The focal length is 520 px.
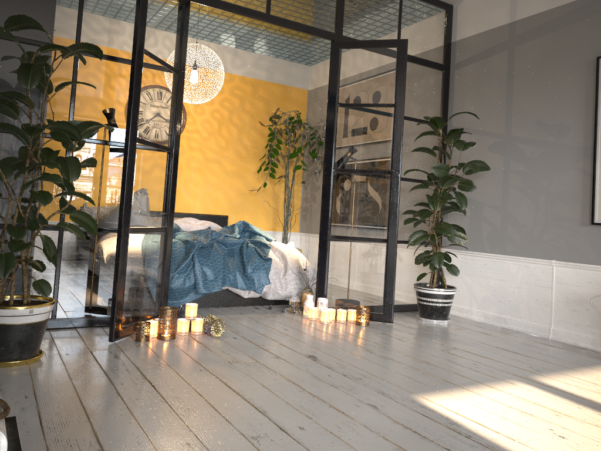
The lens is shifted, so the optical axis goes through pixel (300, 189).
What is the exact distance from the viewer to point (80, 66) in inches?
133

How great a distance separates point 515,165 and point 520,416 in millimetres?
2588

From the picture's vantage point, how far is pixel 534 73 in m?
4.31

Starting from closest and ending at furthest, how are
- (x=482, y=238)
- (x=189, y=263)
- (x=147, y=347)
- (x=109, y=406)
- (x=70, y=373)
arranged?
(x=109, y=406), (x=70, y=373), (x=147, y=347), (x=189, y=263), (x=482, y=238)

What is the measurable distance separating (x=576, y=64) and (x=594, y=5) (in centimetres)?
44

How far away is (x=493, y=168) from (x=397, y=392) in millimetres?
2704

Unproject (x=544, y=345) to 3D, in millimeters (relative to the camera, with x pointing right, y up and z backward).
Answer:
(1755, -1117, -3729)

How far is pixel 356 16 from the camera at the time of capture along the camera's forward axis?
4.54 m

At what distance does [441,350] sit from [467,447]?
149 centimetres

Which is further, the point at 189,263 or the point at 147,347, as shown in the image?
the point at 189,263

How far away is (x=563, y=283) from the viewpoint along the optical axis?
3939 millimetres

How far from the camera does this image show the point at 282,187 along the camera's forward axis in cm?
717

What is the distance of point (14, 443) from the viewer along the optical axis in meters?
1.02

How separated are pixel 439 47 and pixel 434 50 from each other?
0.23 ft

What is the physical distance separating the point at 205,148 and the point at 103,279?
11.0ft

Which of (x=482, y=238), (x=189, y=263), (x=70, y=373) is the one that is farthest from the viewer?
(x=482, y=238)

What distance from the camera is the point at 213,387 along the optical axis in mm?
2378

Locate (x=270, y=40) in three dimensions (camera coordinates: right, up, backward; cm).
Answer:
(-37, 185, -646)

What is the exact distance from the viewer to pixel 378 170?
167 inches

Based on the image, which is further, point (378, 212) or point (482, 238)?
point (482, 238)

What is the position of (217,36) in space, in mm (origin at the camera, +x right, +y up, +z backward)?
(-1026, 1899, -6412)

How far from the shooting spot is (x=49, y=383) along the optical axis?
7.54 ft

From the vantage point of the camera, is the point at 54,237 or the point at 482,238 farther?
the point at 482,238
